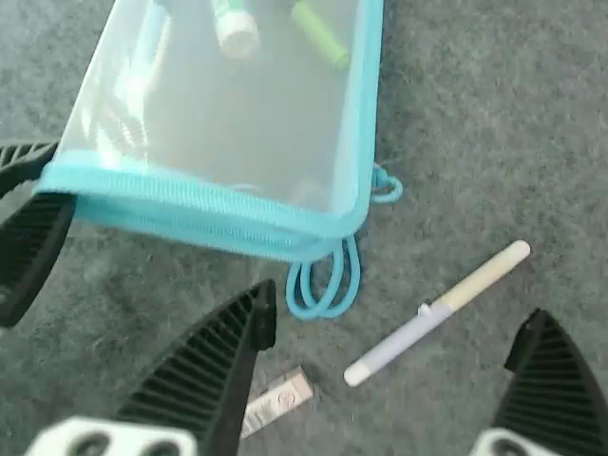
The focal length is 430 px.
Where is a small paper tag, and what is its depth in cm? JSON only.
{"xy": [276, 404], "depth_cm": 25.1}
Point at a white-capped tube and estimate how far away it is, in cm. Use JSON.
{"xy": [233, 32], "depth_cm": 22.1}
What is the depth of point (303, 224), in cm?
17.7
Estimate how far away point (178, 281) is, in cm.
25.7
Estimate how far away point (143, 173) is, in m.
0.169
